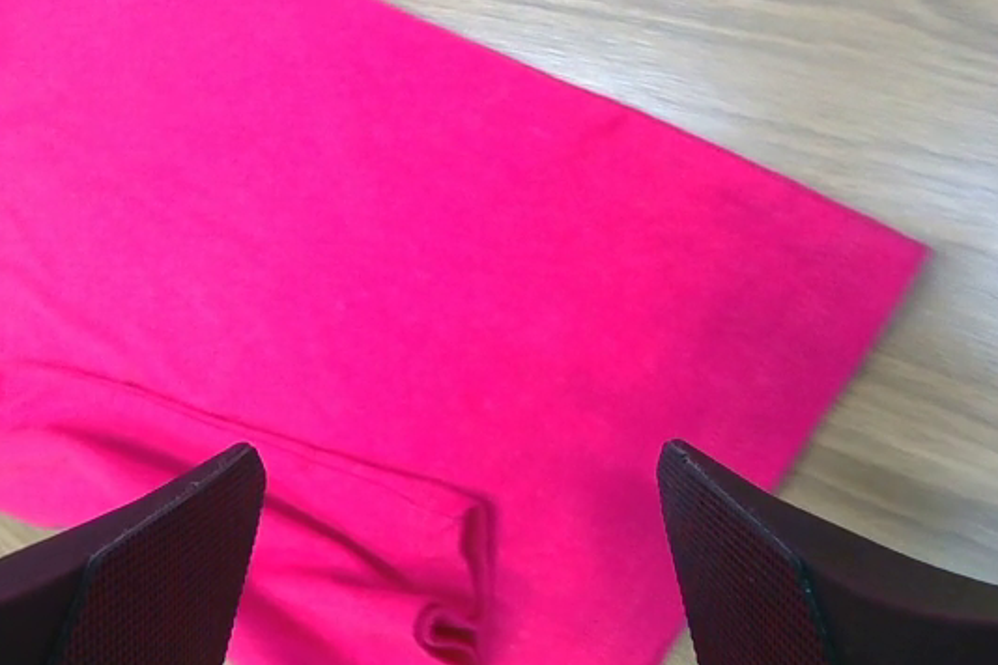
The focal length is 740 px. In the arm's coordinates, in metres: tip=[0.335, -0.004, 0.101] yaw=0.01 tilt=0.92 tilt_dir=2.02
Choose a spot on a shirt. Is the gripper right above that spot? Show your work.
Shirt: pixel (350, 191)
Where the gripper would land: (604, 407)
Gap right in the image ≈ -0.095 m
Gap up in the image ≈ 0.074 m
Image right, in the arm's axes = (cos(yaw), sin(yaw)) = (cos(0.01), sin(0.01)) = (1.000, 0.010)
Image up, in the arm's axes = (-sin(yaw), cos(yaw)) = (-0.010, 1.000)
Move = gap right · image right + gap up · image up = -0.095 · (1.000, 0.010) + 0.074 · (-0.010, 1.000) = (-0.096, 0.073) m
Target = tip + move = (0.335, -0.004) + (-0.096, 0.073) = (0.239, 0.069) m
Length of the move = √((-0.096)² + 0.073²) = 0.121 m
Lined up (within 0.02 m)? 0.121 ≥ 0.02, so no
